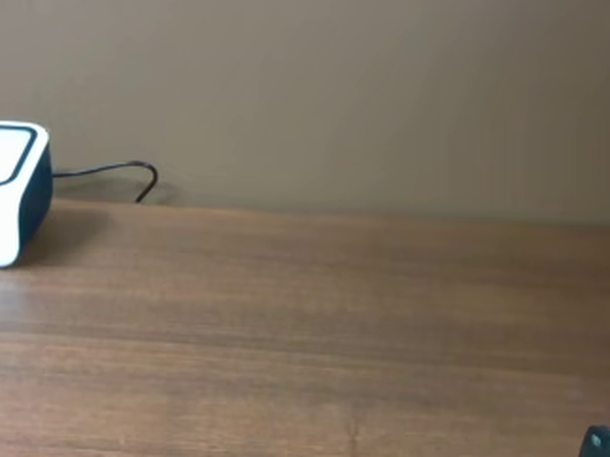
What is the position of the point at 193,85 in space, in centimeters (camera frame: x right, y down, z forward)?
(-10.7, -13.7, 58.6)

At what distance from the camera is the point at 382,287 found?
507mm

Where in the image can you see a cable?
(153, 174)

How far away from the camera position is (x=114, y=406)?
358mm

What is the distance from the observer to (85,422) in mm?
345

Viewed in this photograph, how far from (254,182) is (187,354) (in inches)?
10.19

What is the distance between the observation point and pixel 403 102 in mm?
599

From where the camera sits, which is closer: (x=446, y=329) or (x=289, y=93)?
(x=446, y=329)

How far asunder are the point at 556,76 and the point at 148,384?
0.468m

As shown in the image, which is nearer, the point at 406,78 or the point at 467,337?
the point at 467,337

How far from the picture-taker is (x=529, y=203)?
0.648 metres

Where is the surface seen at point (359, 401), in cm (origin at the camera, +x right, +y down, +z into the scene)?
(3.4, 10.7, 38.2)

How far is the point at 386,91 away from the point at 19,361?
0.398m

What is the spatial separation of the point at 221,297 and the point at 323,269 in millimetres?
99

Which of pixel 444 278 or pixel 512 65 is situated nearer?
pixel 444 278

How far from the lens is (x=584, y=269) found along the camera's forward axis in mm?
568

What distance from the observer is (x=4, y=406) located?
1.148 feet

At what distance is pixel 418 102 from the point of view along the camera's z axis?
600mm
